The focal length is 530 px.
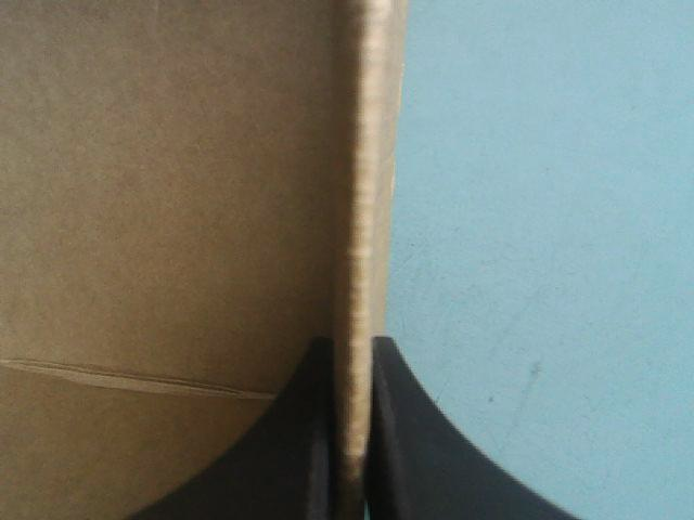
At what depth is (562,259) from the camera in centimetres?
38.4

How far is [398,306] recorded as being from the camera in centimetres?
36.7

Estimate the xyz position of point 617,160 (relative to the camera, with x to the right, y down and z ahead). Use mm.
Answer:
(203, -55, 404)

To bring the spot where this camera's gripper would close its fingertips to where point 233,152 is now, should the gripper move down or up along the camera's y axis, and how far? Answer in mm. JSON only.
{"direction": "up", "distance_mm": 59}

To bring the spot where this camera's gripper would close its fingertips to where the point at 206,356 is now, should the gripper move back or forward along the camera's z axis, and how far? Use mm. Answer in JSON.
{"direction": "forward", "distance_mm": 72}

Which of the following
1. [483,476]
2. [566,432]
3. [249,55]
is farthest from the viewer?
[566,432]

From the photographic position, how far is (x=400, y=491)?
0.07 metres

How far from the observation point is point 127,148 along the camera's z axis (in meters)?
0.17

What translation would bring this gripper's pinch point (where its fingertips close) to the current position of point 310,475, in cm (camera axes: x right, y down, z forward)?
(-0.6, -0.1, -5.3)

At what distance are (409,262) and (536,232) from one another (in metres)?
0.10

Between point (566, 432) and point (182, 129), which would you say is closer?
point (182, 129)

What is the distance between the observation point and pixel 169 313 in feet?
0.62

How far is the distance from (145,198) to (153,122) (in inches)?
0.99

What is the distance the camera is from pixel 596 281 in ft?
1.26

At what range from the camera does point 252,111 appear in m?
0.17

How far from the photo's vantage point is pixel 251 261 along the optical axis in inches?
7.20

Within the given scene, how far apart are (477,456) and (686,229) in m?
0.40

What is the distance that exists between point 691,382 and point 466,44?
11.46 inches

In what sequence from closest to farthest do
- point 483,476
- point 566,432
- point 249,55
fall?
point 483,476
point 249,55
point 566,432

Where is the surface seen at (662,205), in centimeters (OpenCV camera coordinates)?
(23.4, -2.2, 40.0)

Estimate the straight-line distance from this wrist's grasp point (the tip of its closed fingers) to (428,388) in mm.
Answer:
252

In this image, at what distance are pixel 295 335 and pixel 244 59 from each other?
3.69 inches

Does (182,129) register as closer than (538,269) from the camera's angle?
Yes

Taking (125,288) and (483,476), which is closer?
(483,476)

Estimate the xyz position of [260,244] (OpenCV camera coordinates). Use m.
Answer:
(-0.029, 0.003, 0.181)

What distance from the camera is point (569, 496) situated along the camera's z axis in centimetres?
35.2

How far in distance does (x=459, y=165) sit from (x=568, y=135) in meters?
0.09
